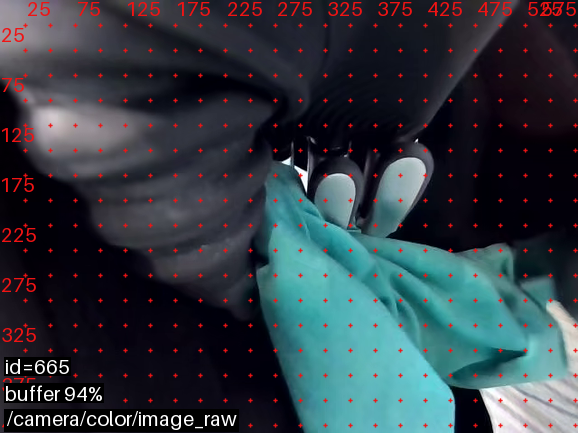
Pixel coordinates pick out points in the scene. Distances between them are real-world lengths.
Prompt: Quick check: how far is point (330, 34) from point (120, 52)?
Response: My estimate is 0.037 m.

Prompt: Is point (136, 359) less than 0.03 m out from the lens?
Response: No.

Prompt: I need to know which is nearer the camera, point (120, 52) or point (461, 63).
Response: Point (120, 52).

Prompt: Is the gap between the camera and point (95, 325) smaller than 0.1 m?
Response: Yes.

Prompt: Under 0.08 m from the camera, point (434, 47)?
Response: Yes.

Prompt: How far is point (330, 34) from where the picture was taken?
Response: Estimated at 0.052 m.

